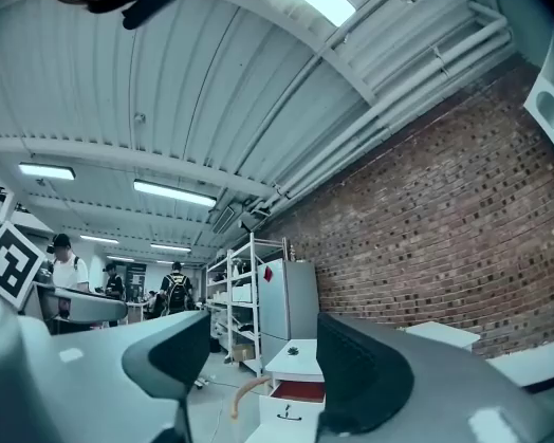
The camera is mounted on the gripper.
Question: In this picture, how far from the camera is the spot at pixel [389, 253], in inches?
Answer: I'd say 50.2 in.

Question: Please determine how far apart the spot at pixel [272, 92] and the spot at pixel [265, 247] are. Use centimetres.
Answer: Approximately 193.8 cm.

